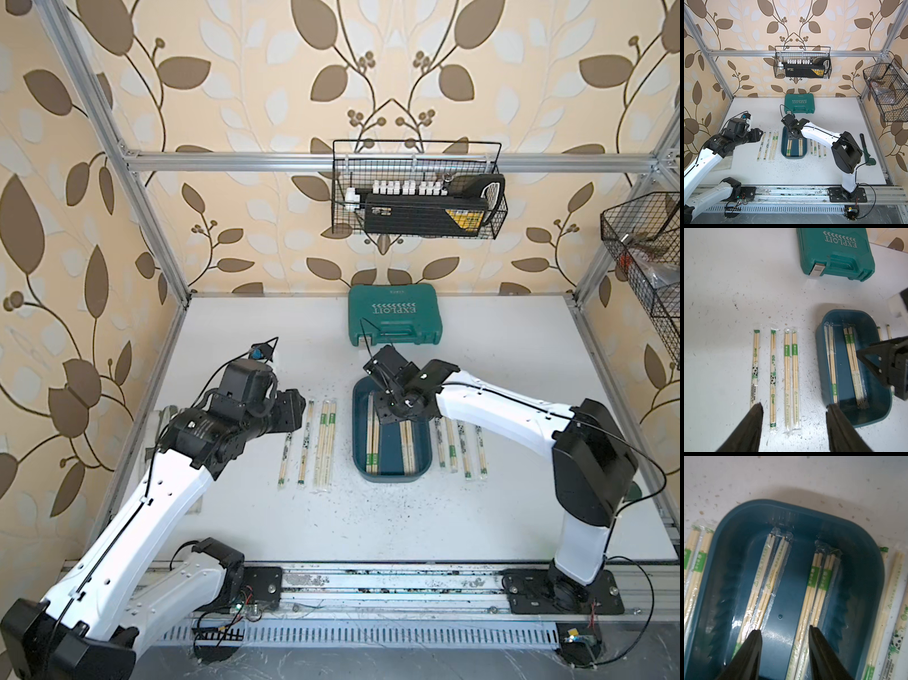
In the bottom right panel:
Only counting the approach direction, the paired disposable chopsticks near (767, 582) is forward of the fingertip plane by 90 millimetres.
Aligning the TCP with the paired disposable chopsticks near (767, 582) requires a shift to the left.
